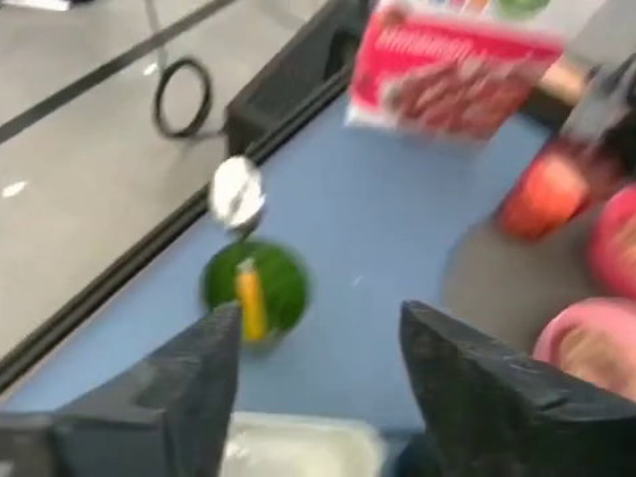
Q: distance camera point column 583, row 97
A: Roughly 0.689 metres from the viewpoint.
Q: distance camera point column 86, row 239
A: Roughly 1.268 metres from the viewpoint.
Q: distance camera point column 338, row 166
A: Roughly 0.563 metres from the viewpoint.
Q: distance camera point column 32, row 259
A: Roughly 1.209 metres from the viewpoint.
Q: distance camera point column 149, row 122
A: Roughly 1.528 metres from the viewpoint.
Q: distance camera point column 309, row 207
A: Roughly 0.524 metres from the viewpoint.
